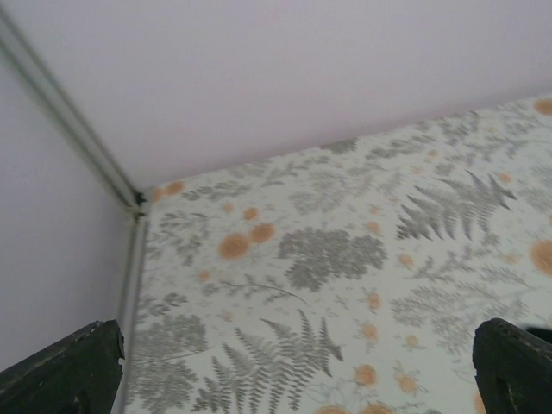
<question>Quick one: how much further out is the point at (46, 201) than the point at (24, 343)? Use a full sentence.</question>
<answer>Subtracting the depth of the point at (24, 343) from that of the point at (46, 201) gives 7.3 cm.</answer>
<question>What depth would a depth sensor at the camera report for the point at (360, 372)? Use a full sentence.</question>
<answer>The point at (360, 372) has a depth from the camera of 35.5 cm.</answer>
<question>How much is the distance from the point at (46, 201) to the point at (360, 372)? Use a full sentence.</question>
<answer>A straight line from the point at (46, 201) to the point at (360, 372) would be 38.4 cm long.</answer>
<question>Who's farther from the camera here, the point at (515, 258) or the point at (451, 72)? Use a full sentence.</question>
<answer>Of the point at (515, 258) and the point at (451, 72), the one farther from the camera is the point at (451, 72).</answer>
